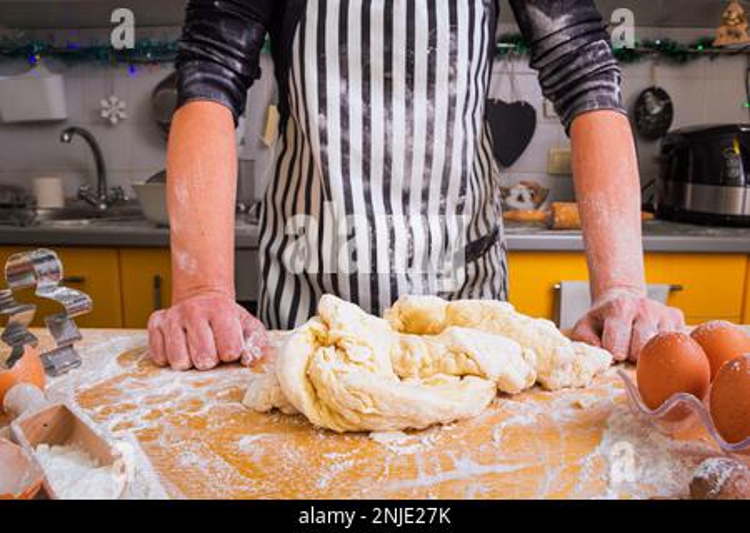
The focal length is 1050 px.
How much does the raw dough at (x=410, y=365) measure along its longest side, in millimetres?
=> around 296 mm
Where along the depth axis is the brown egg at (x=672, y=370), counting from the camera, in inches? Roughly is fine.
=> around 32 in
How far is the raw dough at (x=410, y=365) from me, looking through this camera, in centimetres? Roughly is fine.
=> around 88 cm
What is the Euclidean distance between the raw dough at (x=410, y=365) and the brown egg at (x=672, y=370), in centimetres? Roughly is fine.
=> around 21 cm
